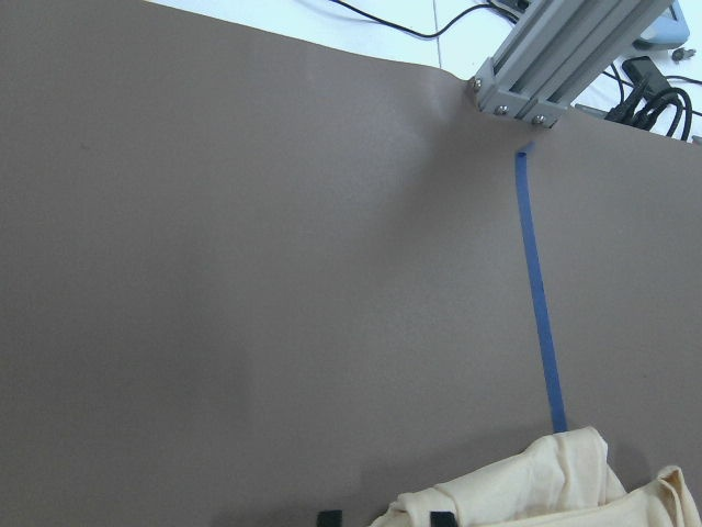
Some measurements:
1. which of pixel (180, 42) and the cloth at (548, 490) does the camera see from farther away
pixel (180, 42)
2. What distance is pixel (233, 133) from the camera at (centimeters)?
30.5
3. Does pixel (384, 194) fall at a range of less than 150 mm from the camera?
no
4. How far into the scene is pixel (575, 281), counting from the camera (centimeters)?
34.5
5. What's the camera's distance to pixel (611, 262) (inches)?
14.3
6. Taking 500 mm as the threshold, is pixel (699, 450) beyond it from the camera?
no
